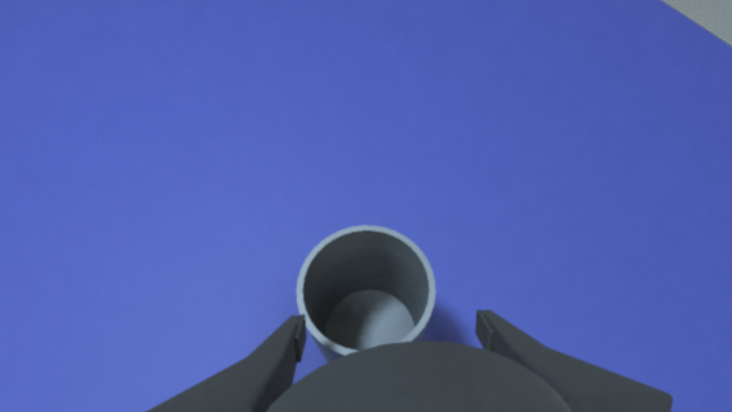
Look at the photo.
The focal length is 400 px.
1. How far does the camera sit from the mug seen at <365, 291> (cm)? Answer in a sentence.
The mug seen at <365, 291> sits about 27.7 centimeters away.
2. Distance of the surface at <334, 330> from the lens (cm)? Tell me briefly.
Around 26.3 centimeters.
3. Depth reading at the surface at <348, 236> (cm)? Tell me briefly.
Estimated at 20.6 centimeters.
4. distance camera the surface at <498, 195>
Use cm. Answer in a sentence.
I'd estimate 32.1 centimeters.
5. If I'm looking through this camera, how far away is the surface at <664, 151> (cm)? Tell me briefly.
34.0 centimeters or so.
